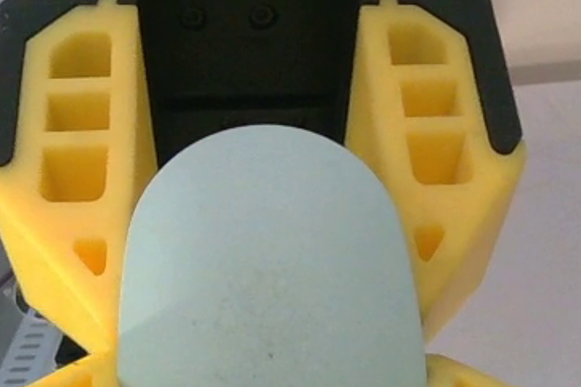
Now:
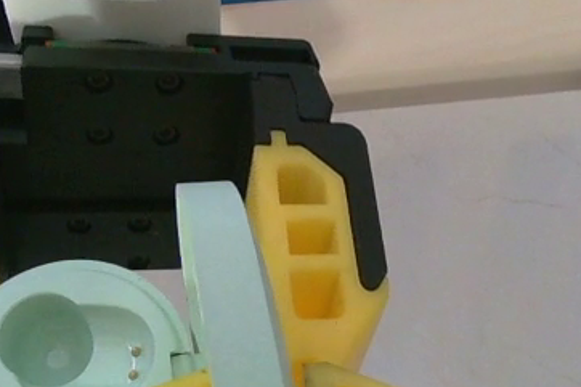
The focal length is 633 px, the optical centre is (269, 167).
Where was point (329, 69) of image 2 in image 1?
hidden
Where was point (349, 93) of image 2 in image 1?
hidden
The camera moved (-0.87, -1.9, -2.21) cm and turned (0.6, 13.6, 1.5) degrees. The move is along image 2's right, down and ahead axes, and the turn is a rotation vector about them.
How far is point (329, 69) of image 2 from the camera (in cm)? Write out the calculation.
In image 1: hidden, so can't triangulate
Estimated depth ≈ 80.4 cm
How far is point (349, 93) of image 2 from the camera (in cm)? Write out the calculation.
In image 1: hidden, so can't triangulate
Estimated depth ≈ 83.1 cm
